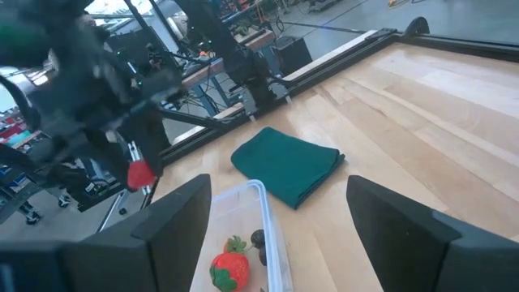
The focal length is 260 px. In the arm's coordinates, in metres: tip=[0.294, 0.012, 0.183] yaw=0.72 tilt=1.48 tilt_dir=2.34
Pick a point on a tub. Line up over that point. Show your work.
Tub: at (247, 231)
Spot straight below the gripper: below the image
Error right in the image ≈ -0.127 m
Error up in the image ≈ 0.193 m
Image right, in the arm's axes = (cos(yaw), sin(yaw)) = (cos(0.72), sin(0.72)) = (0.752, 0.659)
Image up, in the arm's axes = (-sin(yaw), cos(yaw)) = (-0.659, 0.752)
Move = error right × image right + error up × image up = -0.127 × (0.752, 0.659) + 0.193 × (-0.659, 0.752) = (-0.223, 0.061) m
Target = tip + move = (0.294, 0.012) + (-0.223, 0.061) = (0.071, 0.073) m
Distance to move = √((-0.223)² + 0.061²) = 0.231 m
Already lined up (within 0.02 m)? 0.231 ≥ 0.02, so no
